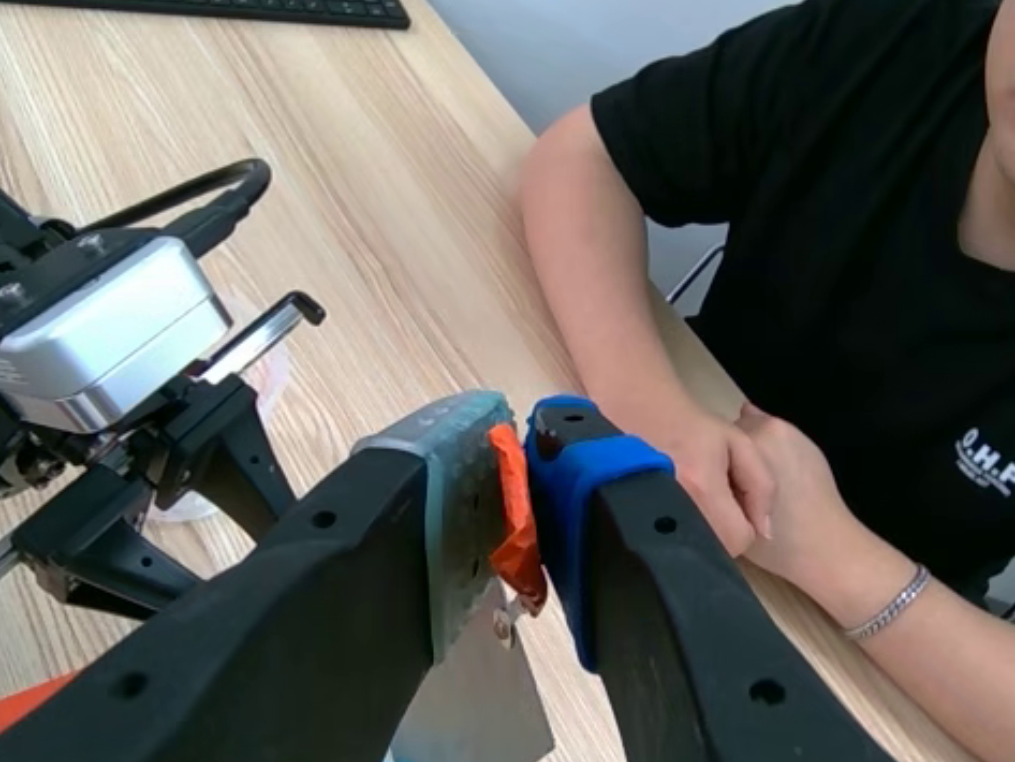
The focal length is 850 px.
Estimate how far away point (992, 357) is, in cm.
54.1
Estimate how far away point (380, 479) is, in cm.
9.5
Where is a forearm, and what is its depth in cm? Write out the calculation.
Pixel: (580, 213)
Edges: (539, 279), (644, 250)
Span in the image = √((644 - 539)² + (279 - 250)²) = 109 px
Real span ≈ 7.8 cm
Depth = focal length · real span / span in the image = 850 · 7.8 / 109 = 60.8 cm
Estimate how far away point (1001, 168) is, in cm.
49.9
